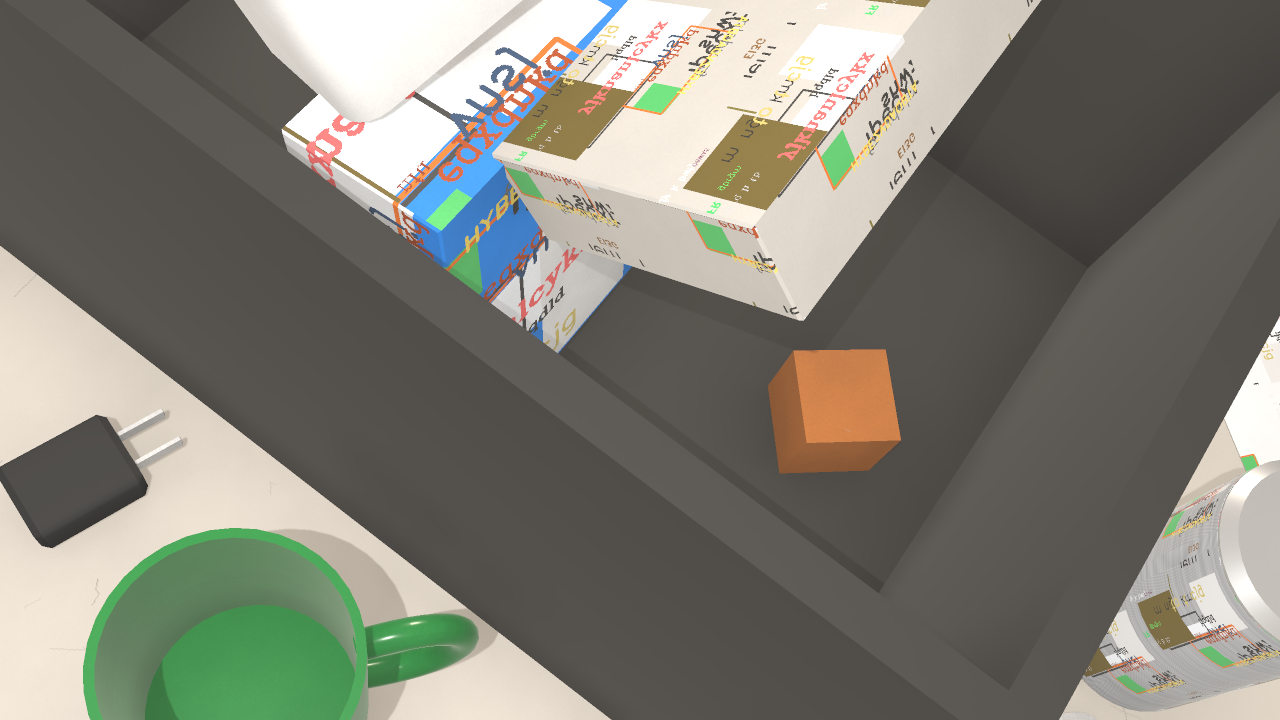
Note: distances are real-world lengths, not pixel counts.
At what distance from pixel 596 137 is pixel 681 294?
19.2cm

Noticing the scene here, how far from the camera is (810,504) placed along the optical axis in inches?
21.15

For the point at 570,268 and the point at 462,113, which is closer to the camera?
the point at 462,113

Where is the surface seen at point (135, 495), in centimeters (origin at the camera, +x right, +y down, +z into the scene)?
(-18.1, 4.9, 48.7)

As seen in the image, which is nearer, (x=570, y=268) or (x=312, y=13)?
(x=312, y=13)

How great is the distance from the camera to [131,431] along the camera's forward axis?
49.3 centimetres

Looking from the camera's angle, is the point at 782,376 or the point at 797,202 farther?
the point at 782,376

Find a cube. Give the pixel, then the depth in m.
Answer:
[833, 411], 0.513 m

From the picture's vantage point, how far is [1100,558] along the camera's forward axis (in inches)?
12.23

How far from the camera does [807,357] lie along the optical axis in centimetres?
52.0

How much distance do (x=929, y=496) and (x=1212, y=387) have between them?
0.724ft

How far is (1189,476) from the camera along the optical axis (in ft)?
1.060

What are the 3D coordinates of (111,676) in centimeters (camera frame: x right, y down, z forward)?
(-15.7, 9.4, 40.4)

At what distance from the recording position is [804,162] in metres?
0.334

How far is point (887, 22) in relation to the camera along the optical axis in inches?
13.95

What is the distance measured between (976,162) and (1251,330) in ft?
0.875

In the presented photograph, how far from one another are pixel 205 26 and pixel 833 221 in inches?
13.32

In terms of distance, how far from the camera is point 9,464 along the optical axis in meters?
0.473
